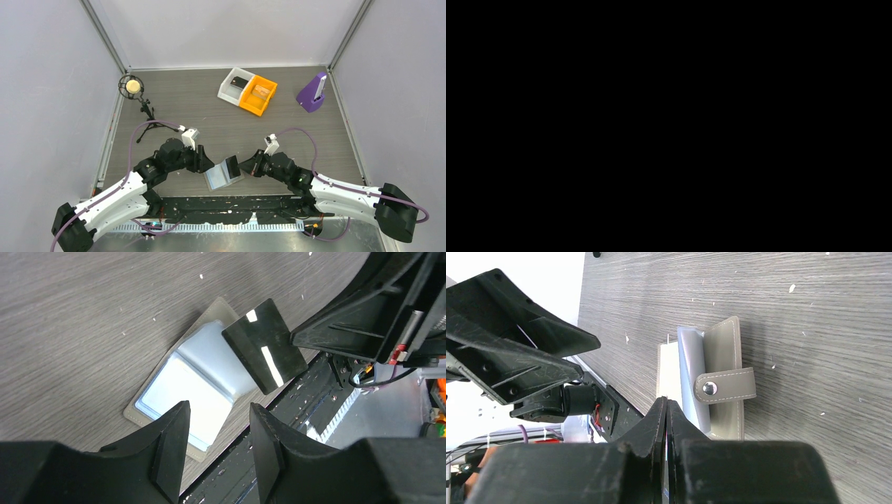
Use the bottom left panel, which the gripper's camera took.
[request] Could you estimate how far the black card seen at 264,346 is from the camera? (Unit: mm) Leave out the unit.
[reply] 209
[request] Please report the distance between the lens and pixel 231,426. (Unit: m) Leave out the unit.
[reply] 0.287
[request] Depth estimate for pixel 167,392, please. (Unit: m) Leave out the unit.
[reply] 0.232
